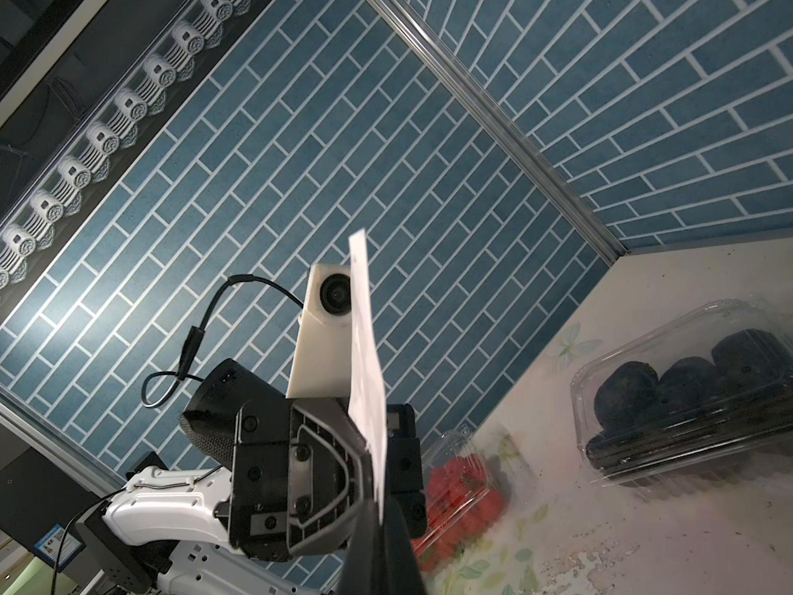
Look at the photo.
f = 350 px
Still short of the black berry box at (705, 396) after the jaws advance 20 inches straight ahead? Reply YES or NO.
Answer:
NO
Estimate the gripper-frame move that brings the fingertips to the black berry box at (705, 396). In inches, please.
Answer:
12.1 inches right, then 4.6 inches down, then 7.7 inches forward
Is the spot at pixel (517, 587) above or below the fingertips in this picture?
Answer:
below
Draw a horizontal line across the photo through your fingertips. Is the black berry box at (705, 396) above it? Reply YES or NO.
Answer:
YES
